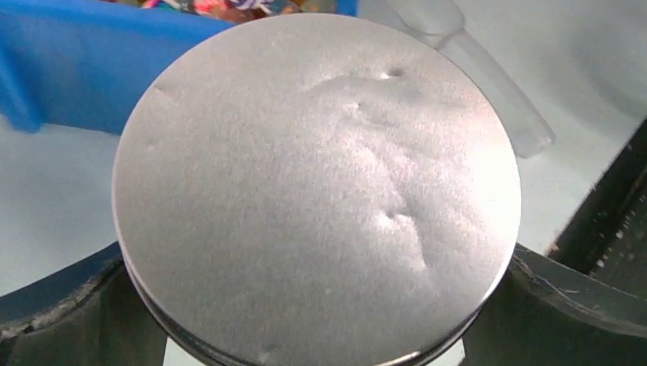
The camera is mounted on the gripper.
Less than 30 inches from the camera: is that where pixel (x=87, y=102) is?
Yes.
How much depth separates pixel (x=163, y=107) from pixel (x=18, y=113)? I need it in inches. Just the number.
7.6
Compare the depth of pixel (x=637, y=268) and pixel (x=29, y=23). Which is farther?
pixel (x=637, y=268)
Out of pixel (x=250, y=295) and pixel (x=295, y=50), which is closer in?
pixel (x=250, y=295)
